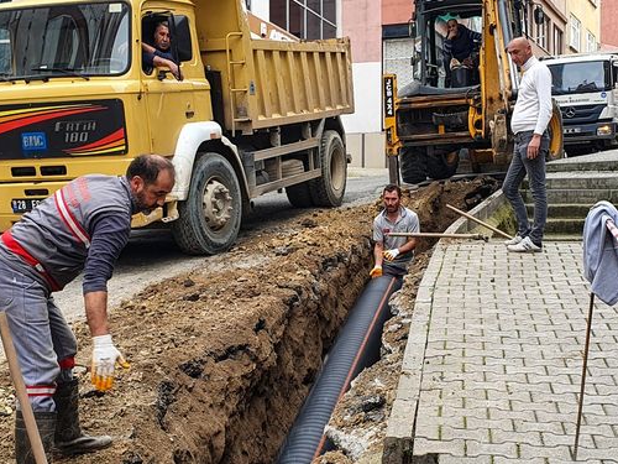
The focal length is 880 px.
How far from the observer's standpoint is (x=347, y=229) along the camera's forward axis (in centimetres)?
1088

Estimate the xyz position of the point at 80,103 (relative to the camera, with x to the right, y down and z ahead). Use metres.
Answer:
(-2.17, -1.22, 8.33)

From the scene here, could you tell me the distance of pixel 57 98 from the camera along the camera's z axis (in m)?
8.35

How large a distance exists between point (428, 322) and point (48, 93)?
442 cm

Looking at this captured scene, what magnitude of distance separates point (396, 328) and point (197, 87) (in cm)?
391

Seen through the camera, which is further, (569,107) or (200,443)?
(569,107)

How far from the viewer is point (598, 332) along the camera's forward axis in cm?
594

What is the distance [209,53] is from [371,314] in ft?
11.9

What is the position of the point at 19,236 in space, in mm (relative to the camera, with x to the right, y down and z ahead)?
(-1362, 23, 4103)

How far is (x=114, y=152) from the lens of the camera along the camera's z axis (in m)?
8.34

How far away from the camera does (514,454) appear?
3969 millimetres

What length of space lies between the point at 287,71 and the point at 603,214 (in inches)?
318

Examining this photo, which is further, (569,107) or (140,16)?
(569,107)

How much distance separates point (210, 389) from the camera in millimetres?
5963

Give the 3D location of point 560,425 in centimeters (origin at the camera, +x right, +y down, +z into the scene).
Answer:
(123, 94, 432)

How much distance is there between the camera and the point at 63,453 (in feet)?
14.7

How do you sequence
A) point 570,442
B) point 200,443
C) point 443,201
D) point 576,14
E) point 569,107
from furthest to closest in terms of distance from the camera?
point 576,14 > point 569,107 > point 443,201 > point 200,443 > point 570,442

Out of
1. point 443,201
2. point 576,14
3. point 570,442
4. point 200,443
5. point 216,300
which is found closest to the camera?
point 570,442

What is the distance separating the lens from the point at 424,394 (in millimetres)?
4714

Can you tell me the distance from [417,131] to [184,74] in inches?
221

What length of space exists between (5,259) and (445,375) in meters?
2.49

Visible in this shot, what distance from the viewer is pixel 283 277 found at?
27.5ft

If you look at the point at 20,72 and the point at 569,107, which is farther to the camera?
the point at 569,107
